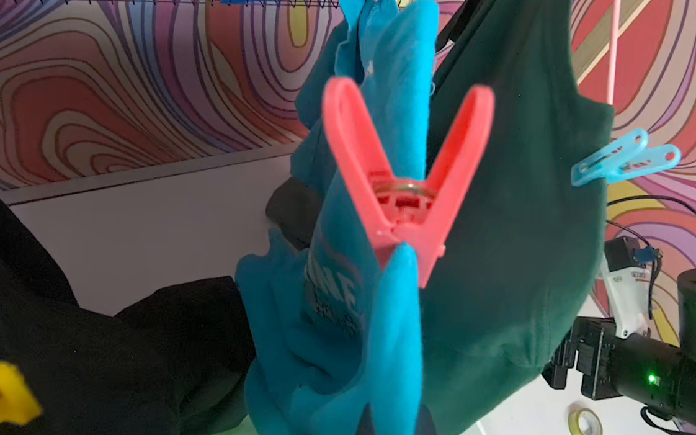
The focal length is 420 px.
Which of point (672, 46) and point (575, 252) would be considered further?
point (672, 46)

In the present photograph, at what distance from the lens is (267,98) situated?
669 mm

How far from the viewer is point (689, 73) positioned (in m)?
0.54

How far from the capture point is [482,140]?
89 millimetres

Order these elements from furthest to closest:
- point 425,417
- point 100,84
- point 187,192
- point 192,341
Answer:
point 187,192
point 100,84
point 192,341
point 425,417

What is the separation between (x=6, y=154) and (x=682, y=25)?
0.93m

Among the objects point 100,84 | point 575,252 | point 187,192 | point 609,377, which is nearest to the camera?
point 575,252

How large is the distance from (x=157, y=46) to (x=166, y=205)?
8.30 inches

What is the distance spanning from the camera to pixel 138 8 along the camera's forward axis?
48.9cm

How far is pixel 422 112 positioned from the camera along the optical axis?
0.371ft

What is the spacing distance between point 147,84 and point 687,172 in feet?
2.54

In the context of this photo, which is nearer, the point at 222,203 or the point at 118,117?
the point at 118,117

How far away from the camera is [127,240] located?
597 millimetres

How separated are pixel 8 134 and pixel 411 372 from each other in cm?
65.1

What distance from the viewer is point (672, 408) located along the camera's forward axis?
34.4cm

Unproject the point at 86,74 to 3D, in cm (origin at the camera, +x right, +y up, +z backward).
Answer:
(-31.2, 16.3, -52.8)

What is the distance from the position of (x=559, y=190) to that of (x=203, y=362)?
39.2 centimetres

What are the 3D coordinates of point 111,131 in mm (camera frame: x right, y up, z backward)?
(-321, 113, -603)

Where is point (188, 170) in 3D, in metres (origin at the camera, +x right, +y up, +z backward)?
(-0.244, 0.070, -0.675)

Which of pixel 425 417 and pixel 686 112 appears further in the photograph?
pixel 686 112

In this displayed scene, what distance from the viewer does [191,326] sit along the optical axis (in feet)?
1.61

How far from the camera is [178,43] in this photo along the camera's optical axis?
1.776 feet

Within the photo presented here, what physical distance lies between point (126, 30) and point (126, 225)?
0.795 feet
